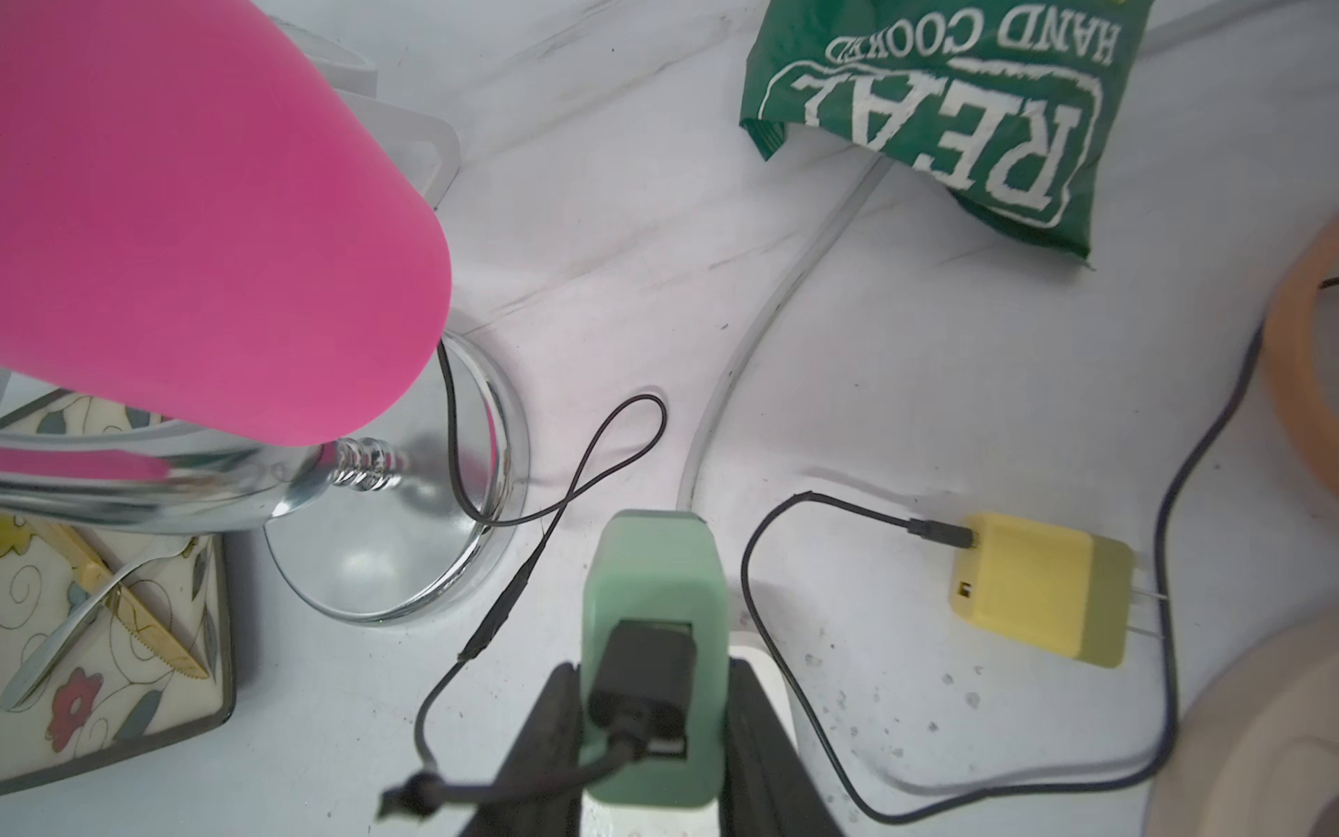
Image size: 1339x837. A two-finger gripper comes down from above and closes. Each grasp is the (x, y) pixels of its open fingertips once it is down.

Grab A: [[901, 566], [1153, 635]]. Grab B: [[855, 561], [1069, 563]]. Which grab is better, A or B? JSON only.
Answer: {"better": "A", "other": "finger_hits_object"}

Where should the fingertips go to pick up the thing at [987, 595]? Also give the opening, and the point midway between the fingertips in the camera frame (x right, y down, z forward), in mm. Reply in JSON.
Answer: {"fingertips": [[930, 641], [956, 478]], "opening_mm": 62, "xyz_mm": [117, 53, 191]}

